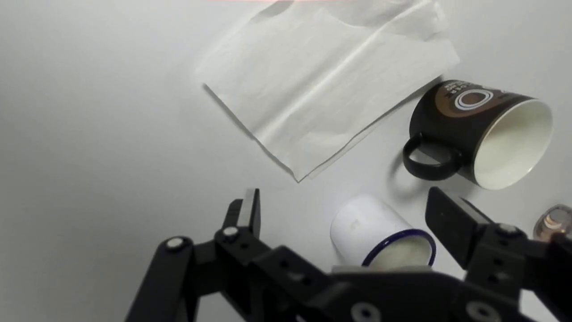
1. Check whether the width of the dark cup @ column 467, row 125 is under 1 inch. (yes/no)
no
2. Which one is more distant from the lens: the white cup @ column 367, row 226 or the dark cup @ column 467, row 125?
That's the white cup.
